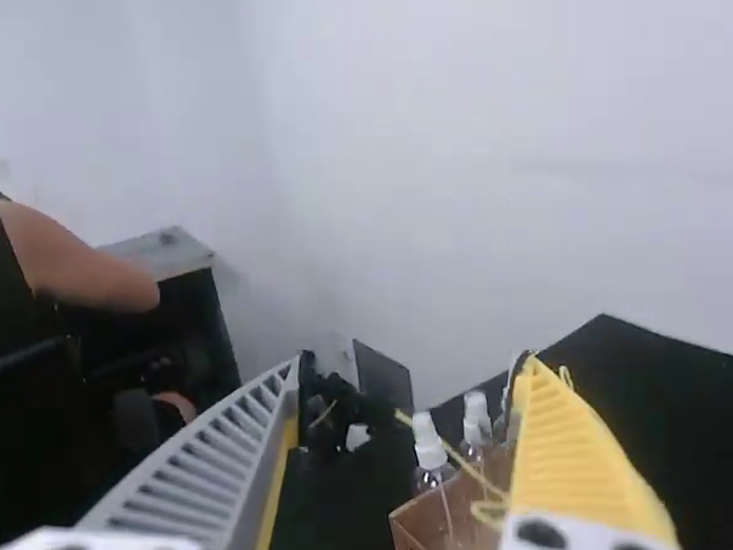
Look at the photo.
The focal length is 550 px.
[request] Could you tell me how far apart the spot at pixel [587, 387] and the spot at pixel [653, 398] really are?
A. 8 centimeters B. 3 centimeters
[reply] A. 8 centimeters
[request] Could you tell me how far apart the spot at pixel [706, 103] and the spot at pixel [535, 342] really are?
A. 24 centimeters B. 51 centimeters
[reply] B. 51 centimeters
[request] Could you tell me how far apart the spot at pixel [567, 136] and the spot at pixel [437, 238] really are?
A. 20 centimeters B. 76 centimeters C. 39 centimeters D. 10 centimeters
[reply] C. 39 centimeters
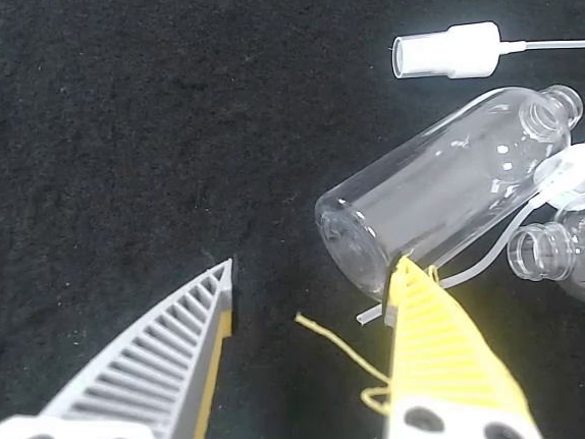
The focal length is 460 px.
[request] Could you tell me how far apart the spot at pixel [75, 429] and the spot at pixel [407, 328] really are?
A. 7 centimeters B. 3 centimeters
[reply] A. 7 centimeters
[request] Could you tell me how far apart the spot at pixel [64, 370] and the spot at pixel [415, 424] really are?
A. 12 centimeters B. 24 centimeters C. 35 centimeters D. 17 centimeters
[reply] A. 12 centimeters
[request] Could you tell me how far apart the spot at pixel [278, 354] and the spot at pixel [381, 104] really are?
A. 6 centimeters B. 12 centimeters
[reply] B. 12 centimeters
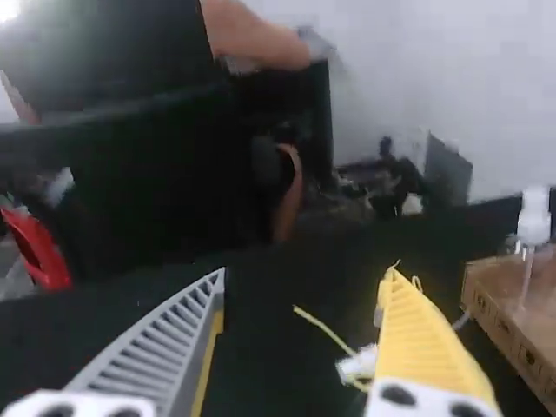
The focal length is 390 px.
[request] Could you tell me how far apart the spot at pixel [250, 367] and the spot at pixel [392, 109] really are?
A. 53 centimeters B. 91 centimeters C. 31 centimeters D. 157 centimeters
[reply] D. 157 centimeters
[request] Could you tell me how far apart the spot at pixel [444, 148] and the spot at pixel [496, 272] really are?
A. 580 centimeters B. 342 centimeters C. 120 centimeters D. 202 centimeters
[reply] C. 120 centimeters
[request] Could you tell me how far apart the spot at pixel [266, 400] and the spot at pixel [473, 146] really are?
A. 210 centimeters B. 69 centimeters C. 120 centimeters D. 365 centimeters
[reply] C. 120 centimeters
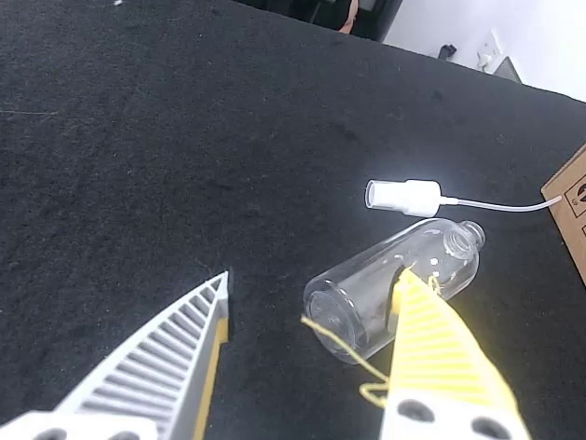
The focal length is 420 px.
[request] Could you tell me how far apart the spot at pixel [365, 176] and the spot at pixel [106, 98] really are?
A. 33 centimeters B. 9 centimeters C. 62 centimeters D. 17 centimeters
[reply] D. 17 centimeters
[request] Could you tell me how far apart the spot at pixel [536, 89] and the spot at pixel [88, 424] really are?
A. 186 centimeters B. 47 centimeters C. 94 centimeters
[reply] B. 47 centimeters
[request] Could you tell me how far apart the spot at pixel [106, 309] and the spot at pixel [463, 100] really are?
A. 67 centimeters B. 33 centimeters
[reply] B. 33 centimeters
